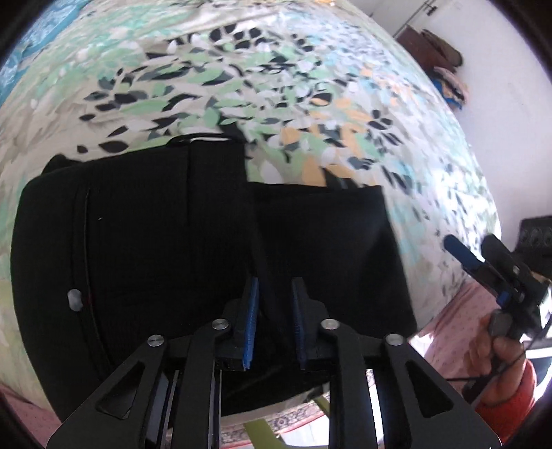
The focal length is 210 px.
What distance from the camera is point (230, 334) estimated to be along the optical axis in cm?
6.8

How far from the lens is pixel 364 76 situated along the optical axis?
1.176 feet

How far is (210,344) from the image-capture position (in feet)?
0.196

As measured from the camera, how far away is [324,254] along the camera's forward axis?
0.619 ft

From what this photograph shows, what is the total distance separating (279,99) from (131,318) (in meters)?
0.311

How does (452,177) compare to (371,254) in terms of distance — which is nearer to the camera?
(371,254)

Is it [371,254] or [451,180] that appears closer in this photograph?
[371,254]

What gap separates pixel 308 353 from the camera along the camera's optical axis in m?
0.062

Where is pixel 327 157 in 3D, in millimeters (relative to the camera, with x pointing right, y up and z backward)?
(67, 88, -248)

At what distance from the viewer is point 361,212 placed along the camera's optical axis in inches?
8.35

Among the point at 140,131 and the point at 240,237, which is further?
the point at 140,131

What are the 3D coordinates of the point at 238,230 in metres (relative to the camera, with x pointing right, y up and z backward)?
(-0.027, -0.002, -0.164)

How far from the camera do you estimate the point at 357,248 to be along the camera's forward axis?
200mm

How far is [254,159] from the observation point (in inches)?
8.62

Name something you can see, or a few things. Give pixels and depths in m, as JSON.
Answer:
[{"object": "folded black pants", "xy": [145, 241], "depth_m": 0.143}]

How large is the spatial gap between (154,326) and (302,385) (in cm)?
15.1

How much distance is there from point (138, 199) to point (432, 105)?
804 millimetres

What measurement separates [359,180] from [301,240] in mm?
131
